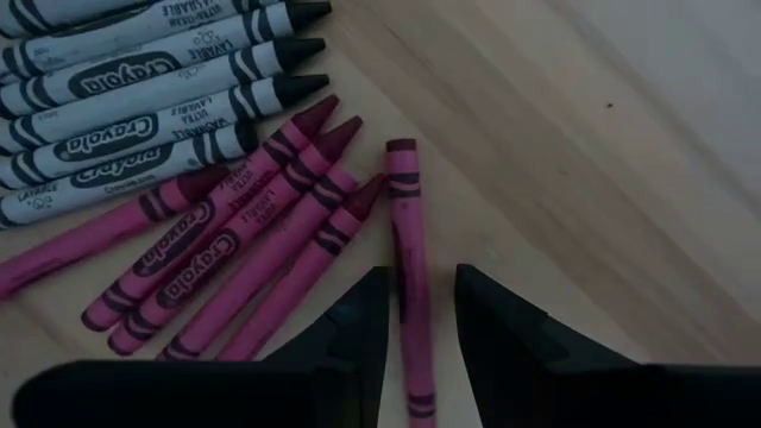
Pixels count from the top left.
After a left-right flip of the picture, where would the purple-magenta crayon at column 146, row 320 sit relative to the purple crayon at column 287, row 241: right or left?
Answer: Right.
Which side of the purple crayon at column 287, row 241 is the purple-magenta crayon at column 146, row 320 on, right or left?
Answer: Left.
